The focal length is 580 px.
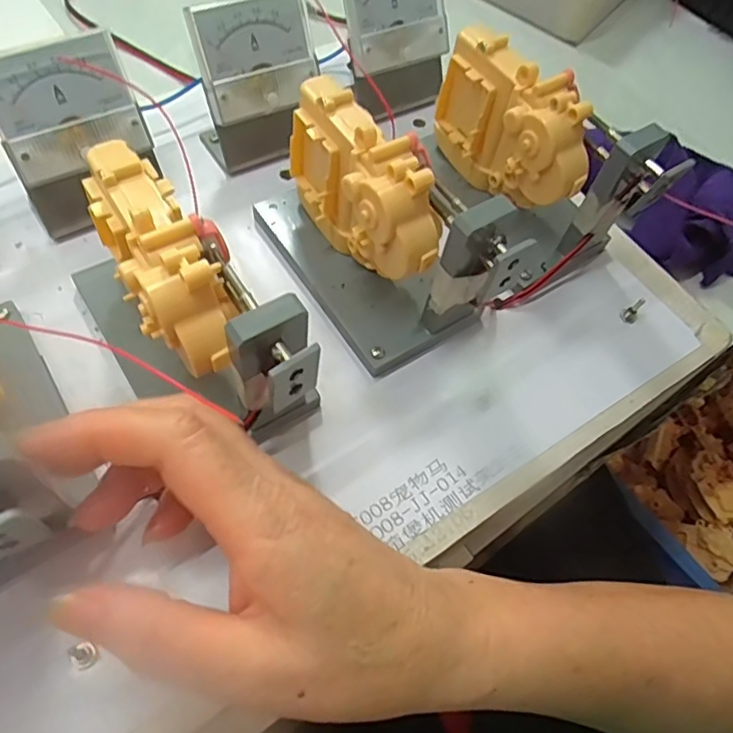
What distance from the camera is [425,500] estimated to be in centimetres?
25.8

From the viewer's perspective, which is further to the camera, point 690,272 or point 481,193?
point 690,272

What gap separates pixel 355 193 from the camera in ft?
0.82

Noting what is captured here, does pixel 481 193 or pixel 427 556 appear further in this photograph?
pixel 481 193

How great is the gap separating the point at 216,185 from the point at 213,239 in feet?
0.43

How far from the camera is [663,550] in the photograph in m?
0.62

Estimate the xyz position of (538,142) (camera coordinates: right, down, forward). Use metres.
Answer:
(0.082, -0.107, 0.279)

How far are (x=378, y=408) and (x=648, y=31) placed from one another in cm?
53.3

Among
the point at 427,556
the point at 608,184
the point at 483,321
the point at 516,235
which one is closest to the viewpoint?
the point at 427,556

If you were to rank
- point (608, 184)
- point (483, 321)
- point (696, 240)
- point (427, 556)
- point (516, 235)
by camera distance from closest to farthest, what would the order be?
point (427, 556)
point (608, 184)
point (483, 321)
point (516, 235)
point (696, 240)

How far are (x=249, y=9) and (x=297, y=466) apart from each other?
23.6 centimetres

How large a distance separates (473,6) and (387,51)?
29.3 cm

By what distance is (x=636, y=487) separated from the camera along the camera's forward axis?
2.581 ft

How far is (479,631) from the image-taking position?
198 mm

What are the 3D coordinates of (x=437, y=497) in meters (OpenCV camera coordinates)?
(0.031, 0.058, 0.259)

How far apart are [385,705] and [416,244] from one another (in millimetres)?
174

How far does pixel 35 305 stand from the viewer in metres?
0.28

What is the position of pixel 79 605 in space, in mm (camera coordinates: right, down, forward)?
(-82, 68, 166)

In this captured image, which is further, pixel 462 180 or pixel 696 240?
pixel 696 240

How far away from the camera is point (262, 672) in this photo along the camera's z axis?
0.543 ft

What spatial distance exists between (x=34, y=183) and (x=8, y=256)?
0.141ft

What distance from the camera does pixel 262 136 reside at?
327mm

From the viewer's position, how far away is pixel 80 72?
0.902ft
